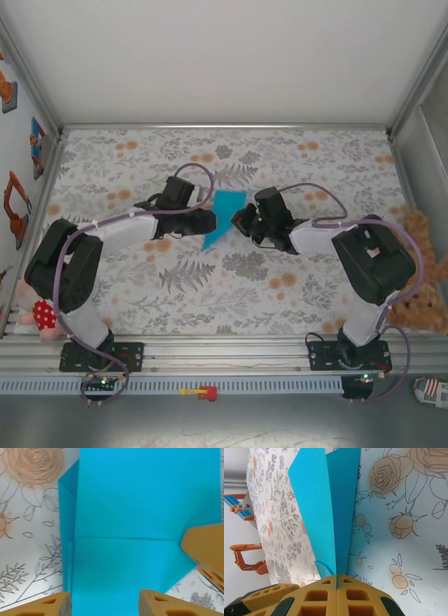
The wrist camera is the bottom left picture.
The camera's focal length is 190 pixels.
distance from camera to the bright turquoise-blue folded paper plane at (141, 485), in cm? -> 12.5 cm
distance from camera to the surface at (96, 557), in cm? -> 12.0 cm
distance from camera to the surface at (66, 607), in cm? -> 8.3 cm
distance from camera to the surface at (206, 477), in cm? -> 13.5 cm
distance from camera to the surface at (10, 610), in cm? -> 7.0 cm
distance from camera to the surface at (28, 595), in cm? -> 12.5 cm
